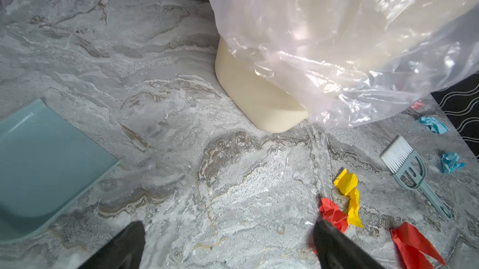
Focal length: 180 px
Q: To get the pale blue dustpan out of the picture by the shortest sideways route, do I slide it right or left?
a) right b) left
A: b) left
Q: In the camera image, with column numbers increasing leftward, does the pale blue dustpan have a smaller or larger column number than the gripper?
a) larger b) smaller
A: a) larger
